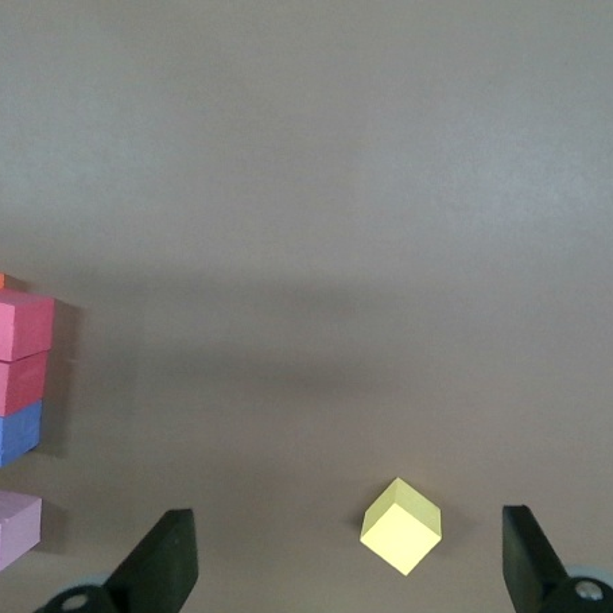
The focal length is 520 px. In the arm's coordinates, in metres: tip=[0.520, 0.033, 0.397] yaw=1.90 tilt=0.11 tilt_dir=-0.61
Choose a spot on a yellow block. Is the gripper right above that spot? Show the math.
Yellow block: at (400, 531)
Going straight down, the gripper lands at: (403, 314)
Error right in the image ≈ -0.001 m
Error up in the image ≈ -0.220 m
Image right, in the arm's axes = (cos(yaw), sin(yaw)) = (cos(1.90), sin(1.90)) = (-0.323, 0.946)
Image up, in the arm's axes = (-sin(yaw), cos(yaw)) = (-0.946, -0.323)
Move = error right * image right + error up * image up = -0.001 * (-0.323, 0.946) + (-0.220) * (-0.946, -0.323) = (0.208, 0.070) m
Target = tip + move = (0.520, 0.033) + (0.208, 0.070) = (0.728, 0.103) m
Distance to move = sqrt(0.208^2 + 0.070^2) = 0.219 m
Lined up (within 0.02 m)? 0.219 >= 0.02, so no
